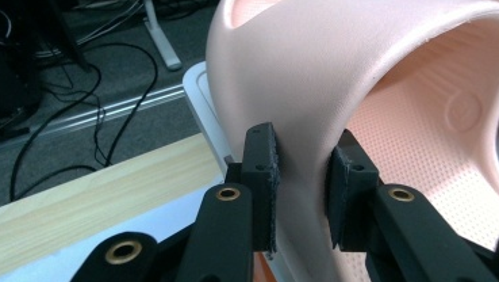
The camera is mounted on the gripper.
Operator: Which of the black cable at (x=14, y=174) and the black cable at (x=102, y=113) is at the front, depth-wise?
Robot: The black cable at (x=14, y=174)
